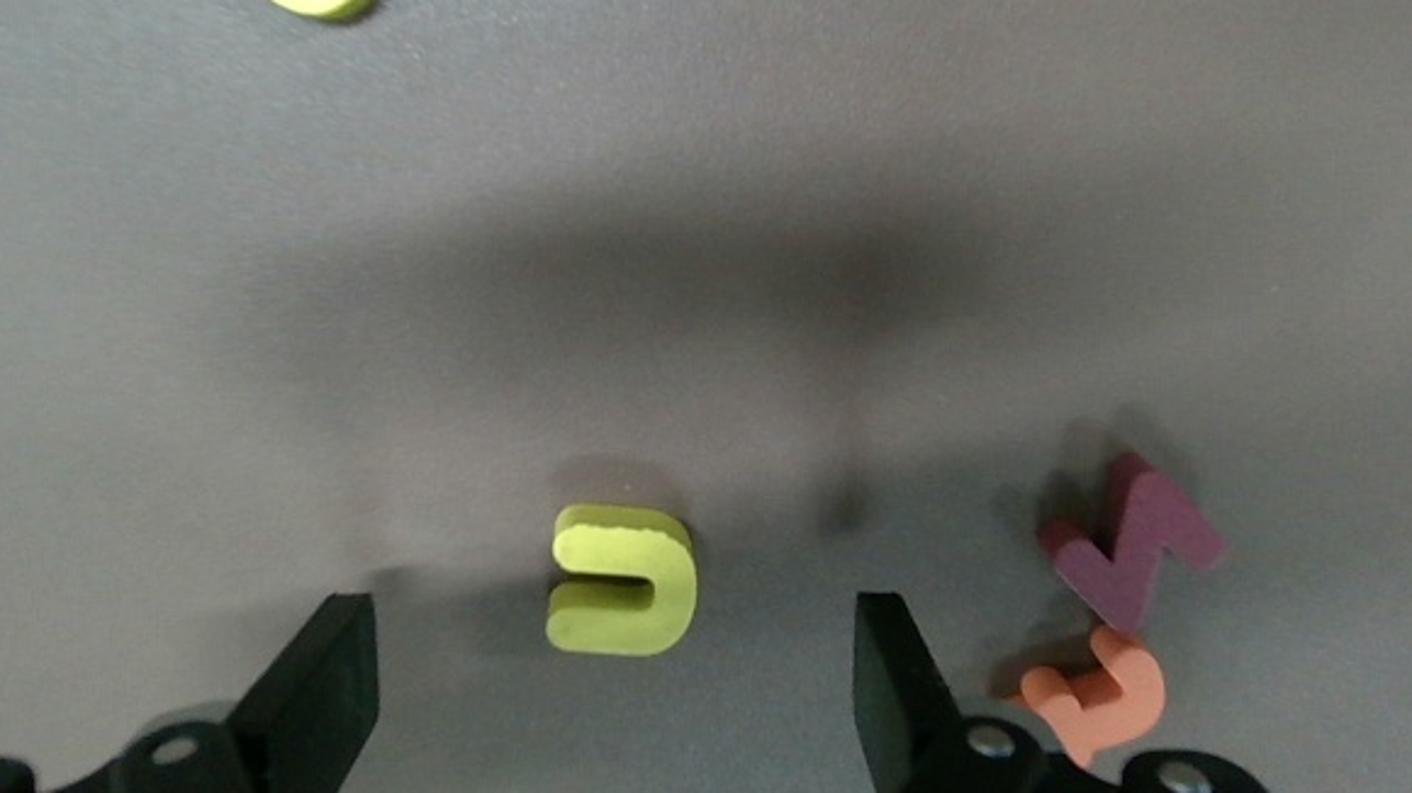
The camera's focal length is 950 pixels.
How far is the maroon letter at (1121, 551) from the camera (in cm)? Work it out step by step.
Actual size ≈ 2.4 cm
Edges: (1077, 592), (1184, 493)
Size in the image = √((1184 - 1077)² + (592 - 493)²) = 146 px
Depth = focal length × actual size / size in the image = 950 × 2.4 / 146 = 15.6 cm
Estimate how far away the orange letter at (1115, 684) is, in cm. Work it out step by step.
Actual size ≈ 2.1 cm
Edges: (1049, 726), (1154, 660)
Size in the image = √((1154 - 1049)² + (726 - 660)²) = 124 px
Depth = focal length × actual size / size in the image = 950 × 2.1 / 124 = 16.1 cm
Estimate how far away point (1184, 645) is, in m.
0.168
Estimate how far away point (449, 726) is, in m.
0.164
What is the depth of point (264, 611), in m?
0.158
